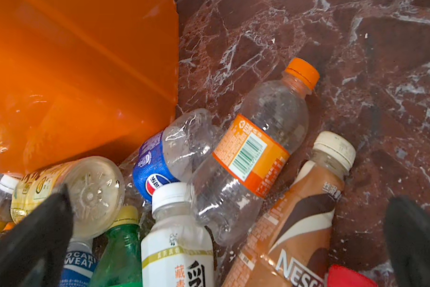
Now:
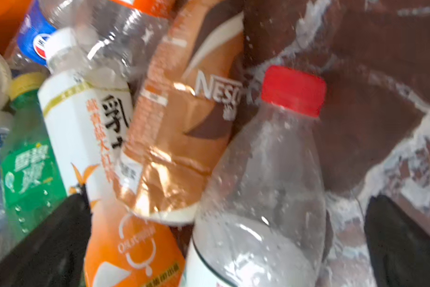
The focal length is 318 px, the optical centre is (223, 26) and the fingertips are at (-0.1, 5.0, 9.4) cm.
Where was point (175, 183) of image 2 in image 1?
out of view
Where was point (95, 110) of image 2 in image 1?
[181, 277]
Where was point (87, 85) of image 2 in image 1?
[179, 249]
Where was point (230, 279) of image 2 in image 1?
out of view
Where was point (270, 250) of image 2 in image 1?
out of view
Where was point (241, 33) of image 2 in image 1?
[328, 230]
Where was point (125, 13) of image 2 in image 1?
[233, 183]
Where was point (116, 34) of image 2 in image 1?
[224, 199]
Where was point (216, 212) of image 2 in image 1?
out of view
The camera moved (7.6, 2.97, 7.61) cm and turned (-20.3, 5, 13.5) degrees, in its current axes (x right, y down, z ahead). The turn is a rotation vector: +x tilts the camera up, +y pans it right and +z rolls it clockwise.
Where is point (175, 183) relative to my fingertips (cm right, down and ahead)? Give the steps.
Same point in image 1: out of view, so can't triangulate
Depth by eye: about 16.2 cm
Right of the camera: about -2.4 cm
Down from the camera: about 7.5 cm
From the fingertips = (right, down, depth) - fingertips = (-2.4, 7.5, 16.2) - (-0.1, 5.0, 9.4) = (-2.3, 2.5, 6.8) cm
Would the fingertips close on that exact spot? no
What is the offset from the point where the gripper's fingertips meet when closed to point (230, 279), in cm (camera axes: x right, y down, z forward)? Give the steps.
Same point in image 1: out of view, so can't triangulate
Depth by eye: about 13.4 cm
Right of the camera: about 0.3 cm
Down from the camera: about 10.0 cm
From the fingertips = (right, down, depth) - fingertips = (0.3, 10.0, 13.4) - (-0.1, 5.0, 9.4) = (0.4, 5.0, 4.0) cm
Would the fingertips close on that exact spot? no
